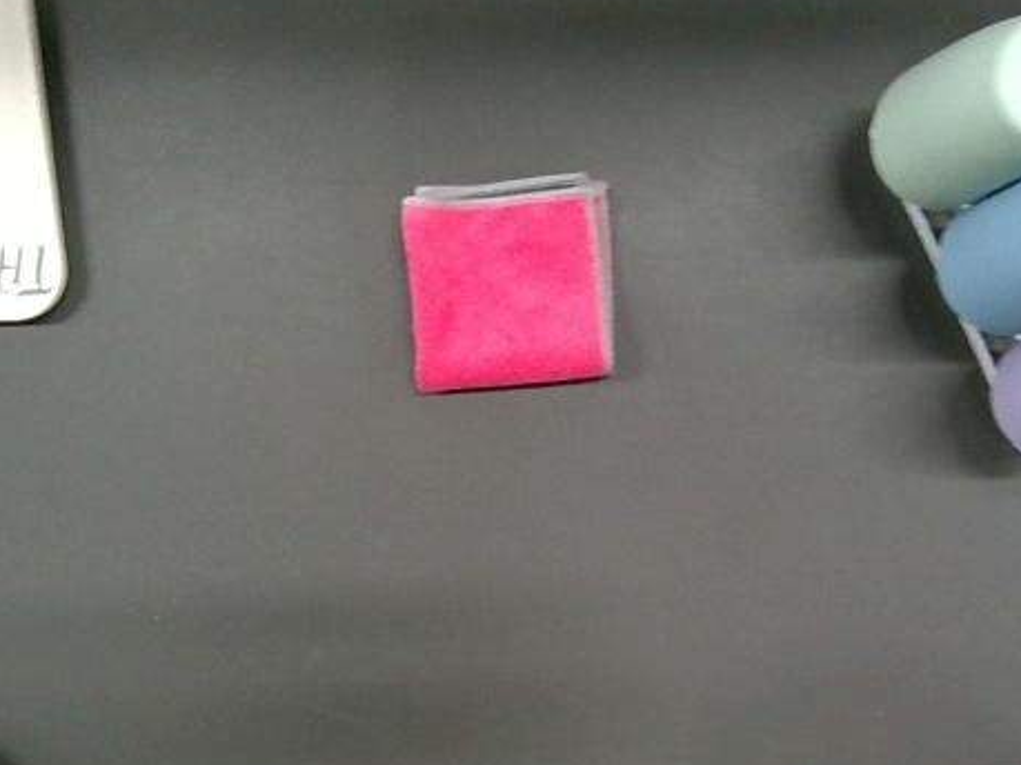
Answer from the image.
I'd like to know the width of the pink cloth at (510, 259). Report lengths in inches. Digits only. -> 4.7
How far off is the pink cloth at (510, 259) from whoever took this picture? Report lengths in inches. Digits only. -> 20.4
